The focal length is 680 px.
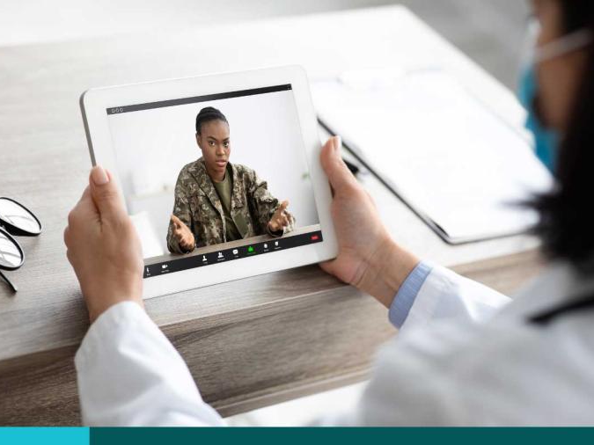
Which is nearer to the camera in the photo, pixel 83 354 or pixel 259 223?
pixel 83 354

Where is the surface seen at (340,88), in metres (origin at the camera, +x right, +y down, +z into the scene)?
(0.09, -0.27, 1.38)

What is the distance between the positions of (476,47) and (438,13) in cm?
31

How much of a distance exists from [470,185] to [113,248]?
63 centimetres

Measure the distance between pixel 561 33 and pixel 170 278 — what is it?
1.87 feet

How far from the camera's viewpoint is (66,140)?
1146 mm

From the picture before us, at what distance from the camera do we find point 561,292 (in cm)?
54

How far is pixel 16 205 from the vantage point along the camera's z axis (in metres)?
0.97

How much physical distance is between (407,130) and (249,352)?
1.70ft

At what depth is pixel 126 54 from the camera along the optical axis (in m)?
1.39

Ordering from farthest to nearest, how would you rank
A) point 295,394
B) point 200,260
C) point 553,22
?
point 295,394
point 200,260
point 553,22

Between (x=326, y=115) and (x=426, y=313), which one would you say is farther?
(x=326, y=115)

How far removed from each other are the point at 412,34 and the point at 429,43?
0.16 ft

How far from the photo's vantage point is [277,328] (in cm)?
108

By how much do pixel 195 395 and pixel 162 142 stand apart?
0.34m

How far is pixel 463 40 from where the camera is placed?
3.14 meters

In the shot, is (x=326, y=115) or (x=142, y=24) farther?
(x=142, y=24)

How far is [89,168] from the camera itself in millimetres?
1094

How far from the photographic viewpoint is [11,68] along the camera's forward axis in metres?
1.31

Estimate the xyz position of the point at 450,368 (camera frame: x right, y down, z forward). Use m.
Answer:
(0.13, 0.12, 0.56)

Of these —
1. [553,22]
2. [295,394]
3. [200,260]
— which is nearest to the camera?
[553,22]

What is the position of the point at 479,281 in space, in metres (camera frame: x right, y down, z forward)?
(0.29, 0.10, 1.11)

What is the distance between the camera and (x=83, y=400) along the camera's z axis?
29.8 inches
